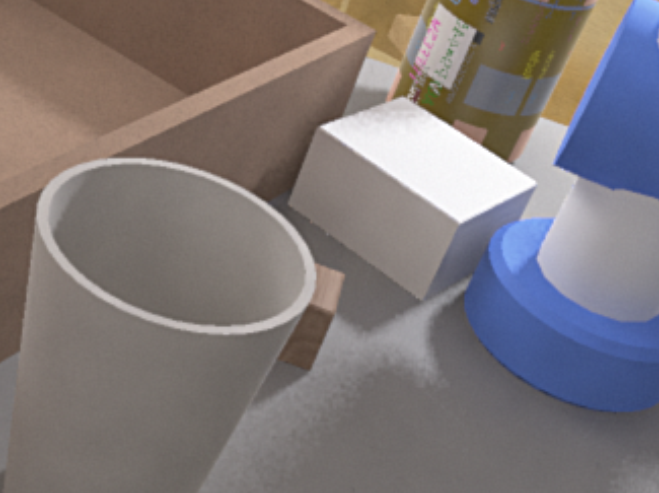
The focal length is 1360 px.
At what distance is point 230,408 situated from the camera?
367 millimetres

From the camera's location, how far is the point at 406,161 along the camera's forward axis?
0.593 metres

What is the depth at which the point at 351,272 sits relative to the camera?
588 millimetres

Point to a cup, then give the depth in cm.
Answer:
(132,374), 34.5 cm

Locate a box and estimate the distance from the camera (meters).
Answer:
(408, 193), 0.576 meters

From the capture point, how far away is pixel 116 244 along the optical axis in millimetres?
403
